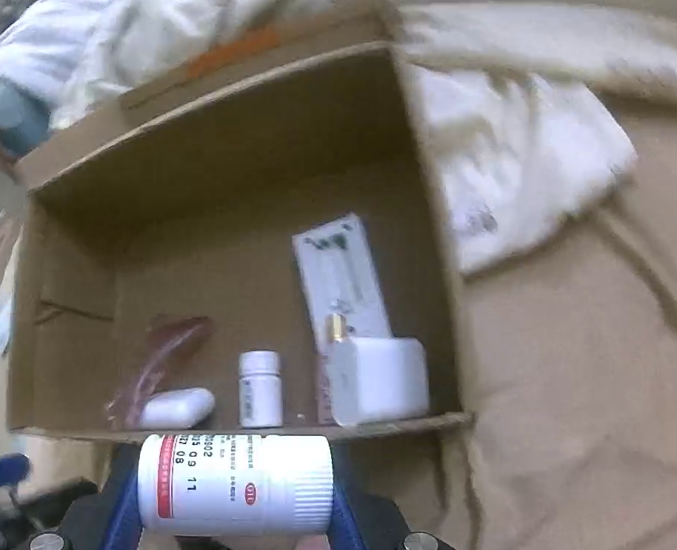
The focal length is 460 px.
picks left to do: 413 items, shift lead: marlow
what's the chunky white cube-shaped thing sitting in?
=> a cardboard box
Identify whichever of the white case located at <177, 408> and the tan bed sheet located at <610, 423> lies farther from the camera.
=> The white case.
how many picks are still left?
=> there are 413 items left to pick.
Could you estimate how far the small white bottle located at <260, 390> is from the camera? I need it in mm.
=> 266 mm.
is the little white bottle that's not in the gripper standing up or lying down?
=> it's standing upright.
How much farther from the viewer is the white charger cube located at <381, 390> than pixel <396, 427>? I need it in mm.
=> 47 mm.
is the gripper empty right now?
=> no, it's holding a white bottle with a red and white label.
Find the real distance, not the image one, between the red plastic bag located at <166, 349> and the small white bottle located at <260, 390>. I need it in mm.
=> 83 mm.
